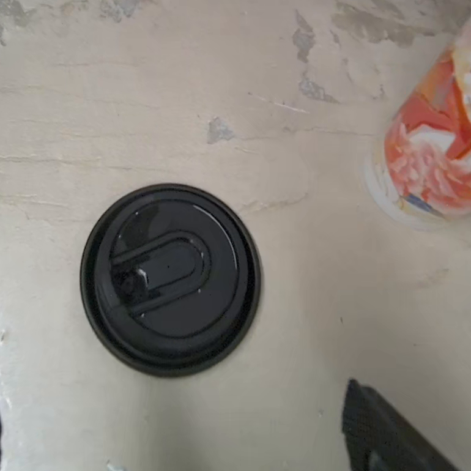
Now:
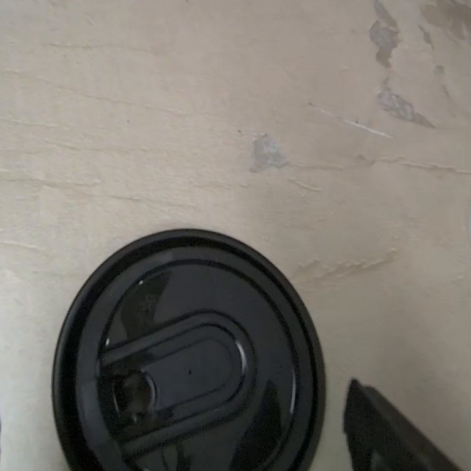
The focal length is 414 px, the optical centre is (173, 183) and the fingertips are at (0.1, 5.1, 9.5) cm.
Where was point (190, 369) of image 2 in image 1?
[168, 265]
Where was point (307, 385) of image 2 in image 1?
[245, 270]
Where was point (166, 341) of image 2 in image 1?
[153, 249]
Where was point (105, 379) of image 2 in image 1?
[115, 274]
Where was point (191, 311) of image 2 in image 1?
[168, 231]
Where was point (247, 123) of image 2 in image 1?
[203, 110]
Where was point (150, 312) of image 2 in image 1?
[142, 233]
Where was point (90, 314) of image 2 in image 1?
[102, 237]
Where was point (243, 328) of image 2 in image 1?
[202, 239]
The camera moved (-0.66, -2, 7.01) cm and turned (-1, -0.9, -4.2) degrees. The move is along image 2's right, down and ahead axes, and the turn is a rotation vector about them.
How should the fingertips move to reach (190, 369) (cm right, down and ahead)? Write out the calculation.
In image 1: (168, 265)
Lens distortion: small
With the camera's turn undone = (168, 265) rotated by (1, 0.9, 4.2) degrees = (169, 257)
Shift in y = 257 - 369 = -112 px
Pixels from centre = 257 - 183 = 74 px
Depth = (focal length * move down - pixels from centre * move ahead) / shift = (414 * (-2) - 74 * 7.01) / (-112) = (-828 - 518.74) / (-112) = -1346.74 / (-112) = 12.0 cm
Right of the camera: about 0.5 cm
Down from the camera: about 5.1 cm
From the fingertips = (right, down, depth) - fingertips = (0.5, 5.1, 12.0) - (0.1, 5.1, 9.5) = (0.4, 0.0, 2.5) cm
Between the fingers? no
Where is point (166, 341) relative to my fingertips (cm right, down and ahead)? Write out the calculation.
In image 1: (153, 249)
Lens distortion: small
With the camera's turn undone = (153, 249) rotated by (1, 0.9, 4.2) degrees = (155, 240)
Shift in y = 240 - 341 = -101 px
Pixels from centre = 240 - 183 = 57 px
Depth = (focal length * move down - pixels from centre * move ahead) / shift = (414 * (-2) - 57 * 7.01) / (-101) = (-828 - 399.57) / (-101) = -1227.57 / (-101) = 12.2 cm
Right of the camera: about -0.2 cm
Down from the camera: about 4.3 cm
From the fingertips = (right, down, depth) - fingertips = (-0.2, 4.3, 12.2) - (0.1, 5.1, 9.5) = (-0.3, -0.8, 2.7) cm
Between the fingers? no
